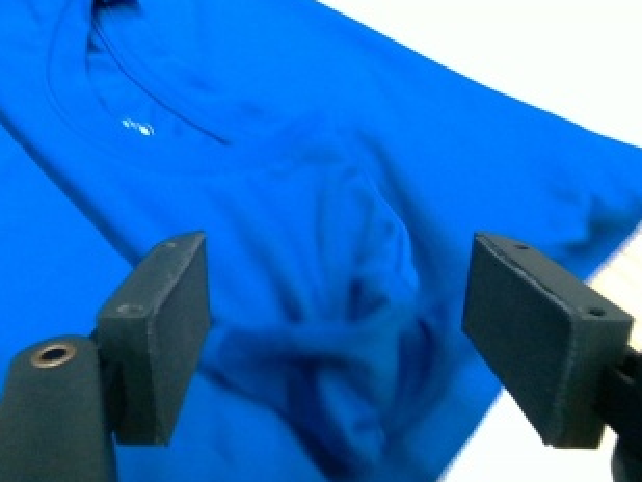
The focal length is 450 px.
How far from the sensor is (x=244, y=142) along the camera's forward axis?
6.50 inches

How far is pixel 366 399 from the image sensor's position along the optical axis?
4.22 inches

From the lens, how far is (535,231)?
5.60 inches

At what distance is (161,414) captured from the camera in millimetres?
66

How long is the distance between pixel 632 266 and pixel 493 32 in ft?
0.414

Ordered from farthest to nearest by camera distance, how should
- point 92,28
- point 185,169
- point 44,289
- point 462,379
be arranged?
1. point 92,28
2. point 185,169
3. point 44,289
4. point 462,379

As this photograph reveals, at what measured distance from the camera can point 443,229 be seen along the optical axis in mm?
137

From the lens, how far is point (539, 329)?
0.073 m

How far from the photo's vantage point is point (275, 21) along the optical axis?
21.3cm

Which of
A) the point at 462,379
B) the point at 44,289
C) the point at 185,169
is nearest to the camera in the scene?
the point at 462,379

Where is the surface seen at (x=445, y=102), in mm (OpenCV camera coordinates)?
(50, -55, 182)

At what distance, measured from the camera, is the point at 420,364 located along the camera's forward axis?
10.8 cm

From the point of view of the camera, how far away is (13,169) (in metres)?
0.158

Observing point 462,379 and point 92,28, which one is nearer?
point 462,379

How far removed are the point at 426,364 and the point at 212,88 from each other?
0.139 metres

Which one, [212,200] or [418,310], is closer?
[418,310]

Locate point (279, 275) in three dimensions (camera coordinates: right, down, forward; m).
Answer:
(-0.012, 0.010, 0.134)

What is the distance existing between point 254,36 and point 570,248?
158 mm

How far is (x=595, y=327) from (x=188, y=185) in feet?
0.406

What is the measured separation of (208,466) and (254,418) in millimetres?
16

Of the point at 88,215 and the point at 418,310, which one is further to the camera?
the point at 88,215

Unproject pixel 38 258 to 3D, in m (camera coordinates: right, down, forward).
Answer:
(-0.090, 0.006, 0.139)
